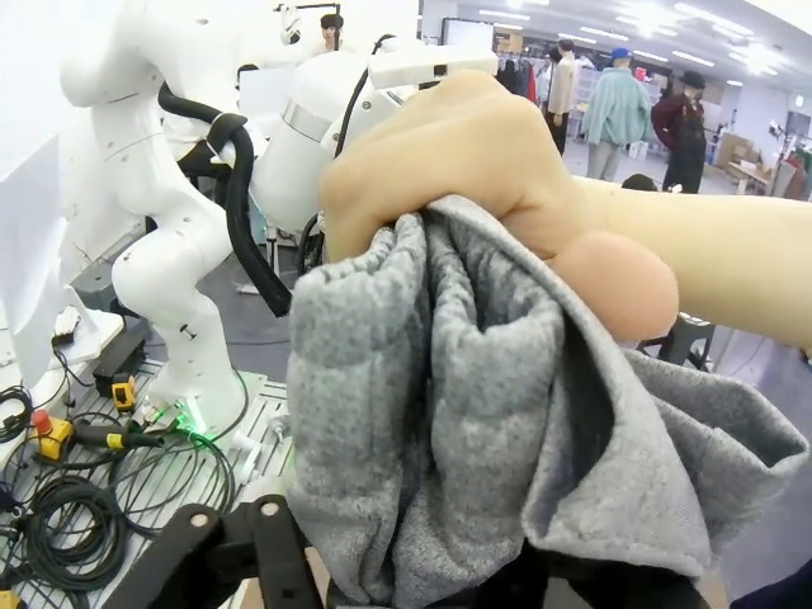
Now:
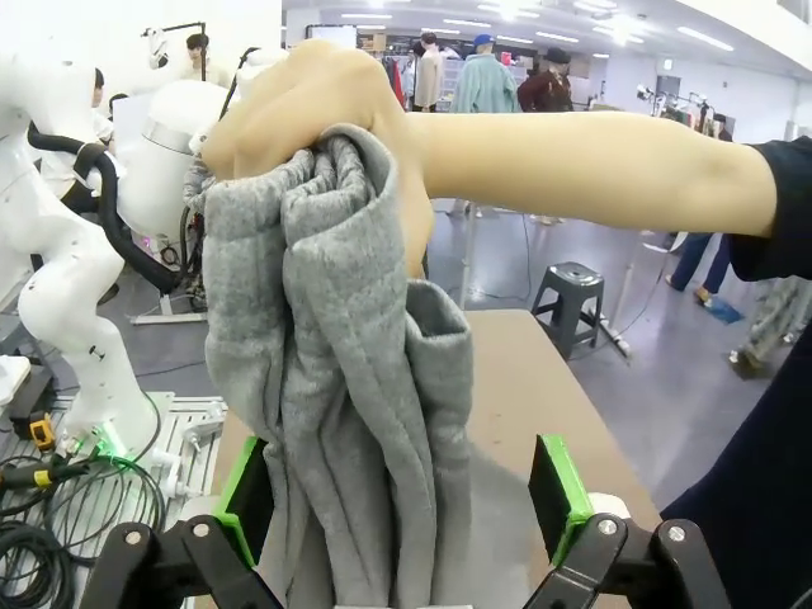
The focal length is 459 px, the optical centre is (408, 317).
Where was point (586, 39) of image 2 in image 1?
[722, 65]
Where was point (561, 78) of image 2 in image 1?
[695, 103]
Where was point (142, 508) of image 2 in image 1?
[212, 488]
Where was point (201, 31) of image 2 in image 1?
[335, 11]
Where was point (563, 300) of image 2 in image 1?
[674, 336]
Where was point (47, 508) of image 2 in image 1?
[114, 470]
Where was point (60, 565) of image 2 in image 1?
[115, 529]
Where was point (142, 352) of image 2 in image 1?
[244, 321]
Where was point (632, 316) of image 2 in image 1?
[737, 363]
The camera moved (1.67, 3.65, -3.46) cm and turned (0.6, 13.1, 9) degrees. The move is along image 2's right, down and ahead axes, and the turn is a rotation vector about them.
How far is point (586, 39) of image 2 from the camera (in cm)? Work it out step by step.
Same point in image 1: (722, 65)
Lens distortion: too large to triangulate
Estimated depth: about 559.4 cm
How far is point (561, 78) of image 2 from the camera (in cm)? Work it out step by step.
Same point in image 1: (695, 103)
Lens distortion: too large to triangulate
Estimated depth: about 355.0 cm
